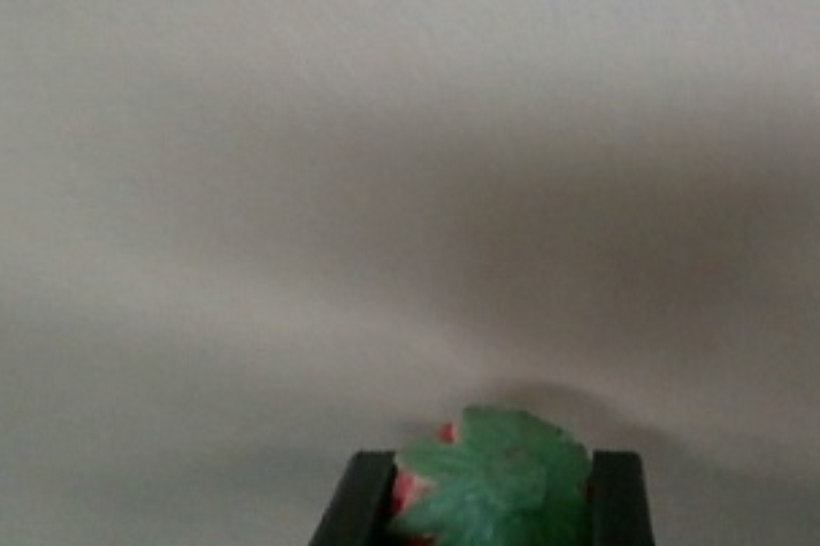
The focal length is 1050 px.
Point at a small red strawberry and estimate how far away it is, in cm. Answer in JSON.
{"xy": [491, 506], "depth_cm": 13.6}
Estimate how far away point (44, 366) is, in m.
0.182
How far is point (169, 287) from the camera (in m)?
0.178
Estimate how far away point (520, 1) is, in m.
0.166
